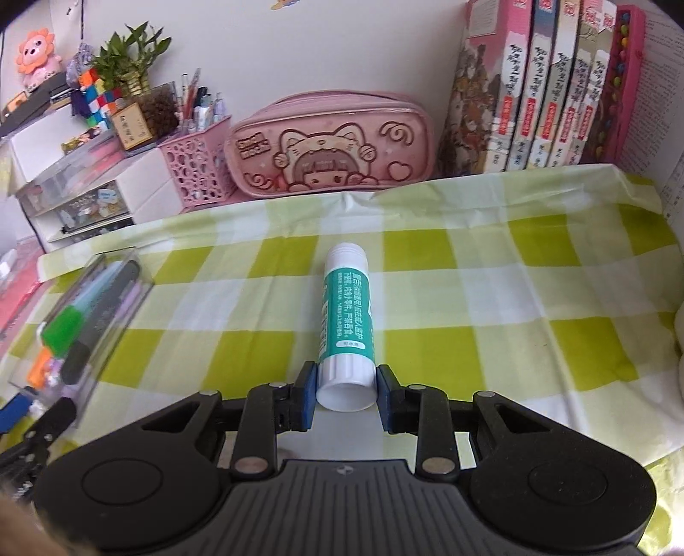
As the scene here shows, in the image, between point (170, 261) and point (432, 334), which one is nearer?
point (432, 334)

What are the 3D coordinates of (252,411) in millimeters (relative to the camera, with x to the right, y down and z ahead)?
(-24, 30, 77)

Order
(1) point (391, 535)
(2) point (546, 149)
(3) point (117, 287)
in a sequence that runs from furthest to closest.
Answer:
(3) point (117, 287) > (2) point (546, 149) > (1) point (391, 535)

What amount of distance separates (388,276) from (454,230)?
82 mm

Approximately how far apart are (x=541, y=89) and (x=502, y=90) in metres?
0.032

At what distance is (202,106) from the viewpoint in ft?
0.966

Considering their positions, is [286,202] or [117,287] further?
[286,202]

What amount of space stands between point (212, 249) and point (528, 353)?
0.284 m

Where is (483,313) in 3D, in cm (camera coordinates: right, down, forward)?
(9.0, 1.0, 19.2)

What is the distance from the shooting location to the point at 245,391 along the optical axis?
0.176 metres

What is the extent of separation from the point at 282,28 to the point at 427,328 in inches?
14.52

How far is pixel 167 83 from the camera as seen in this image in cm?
31.0

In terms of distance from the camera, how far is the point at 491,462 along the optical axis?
0.180 feet

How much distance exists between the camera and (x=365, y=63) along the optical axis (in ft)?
0.995

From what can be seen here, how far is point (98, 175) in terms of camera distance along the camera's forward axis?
299mm

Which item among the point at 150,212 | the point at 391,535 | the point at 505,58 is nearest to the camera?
the point at 391,535

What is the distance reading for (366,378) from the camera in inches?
4.95

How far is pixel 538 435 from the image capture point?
6.1 cm

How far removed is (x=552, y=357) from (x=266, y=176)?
1.038 ft

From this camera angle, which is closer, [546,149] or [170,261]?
[546,149]

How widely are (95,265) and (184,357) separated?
0.481 feet

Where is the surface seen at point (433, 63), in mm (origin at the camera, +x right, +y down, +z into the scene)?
(106, -275, 290)

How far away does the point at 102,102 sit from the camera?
10.88 inches
